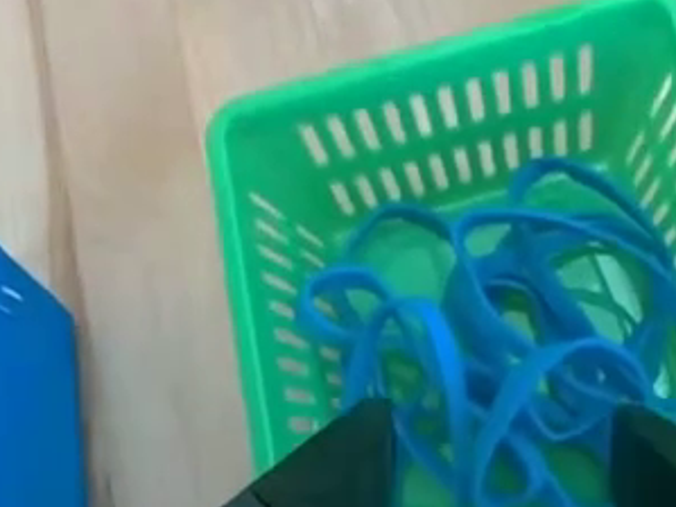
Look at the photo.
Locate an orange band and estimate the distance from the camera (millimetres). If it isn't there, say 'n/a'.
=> n/a
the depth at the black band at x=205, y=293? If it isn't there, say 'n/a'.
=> n/a
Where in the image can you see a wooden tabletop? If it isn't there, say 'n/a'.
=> x=100, y=28
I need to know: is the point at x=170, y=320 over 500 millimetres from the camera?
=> No
